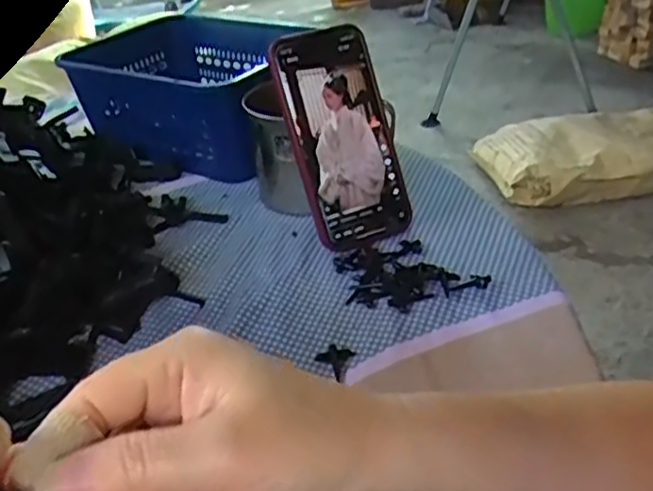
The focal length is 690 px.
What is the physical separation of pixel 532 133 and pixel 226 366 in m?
2.184

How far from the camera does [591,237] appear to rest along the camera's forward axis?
211.5 centimetres

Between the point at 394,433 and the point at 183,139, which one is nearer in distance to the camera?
the point at 394,433

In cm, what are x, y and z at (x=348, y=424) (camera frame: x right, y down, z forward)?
(0.7, 5.8, 22.2)

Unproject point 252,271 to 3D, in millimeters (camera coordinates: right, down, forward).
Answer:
(-55, 19, 511)

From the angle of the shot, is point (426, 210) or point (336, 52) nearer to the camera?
point (336, 52)

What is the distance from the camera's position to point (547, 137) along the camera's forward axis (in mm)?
2150

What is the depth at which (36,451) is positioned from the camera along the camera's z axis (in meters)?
0.206

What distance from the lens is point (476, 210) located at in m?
0.569

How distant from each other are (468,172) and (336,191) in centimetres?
227.6

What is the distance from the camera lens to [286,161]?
1.804 ft

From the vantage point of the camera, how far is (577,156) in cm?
204.6

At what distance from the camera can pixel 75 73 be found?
0.697m

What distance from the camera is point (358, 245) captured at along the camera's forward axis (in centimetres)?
52.6

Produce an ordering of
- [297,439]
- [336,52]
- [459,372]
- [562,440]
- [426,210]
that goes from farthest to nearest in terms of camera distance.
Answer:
1. [426,210]
2. [336,52]
3. [459,372]
4. [562,440]
5. [297,439]

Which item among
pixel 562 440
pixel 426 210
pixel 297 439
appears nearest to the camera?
pixel 297 439

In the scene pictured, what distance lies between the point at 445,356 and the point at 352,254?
0.127 m

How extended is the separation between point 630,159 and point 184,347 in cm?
215.7

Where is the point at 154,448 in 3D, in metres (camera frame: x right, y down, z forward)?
(-0.050, 0.059, 0.200)

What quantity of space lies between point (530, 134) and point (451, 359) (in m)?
1.975

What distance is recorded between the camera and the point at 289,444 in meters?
0.209

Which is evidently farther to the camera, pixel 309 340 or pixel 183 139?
pixel 183 139

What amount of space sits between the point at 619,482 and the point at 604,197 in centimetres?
200.0
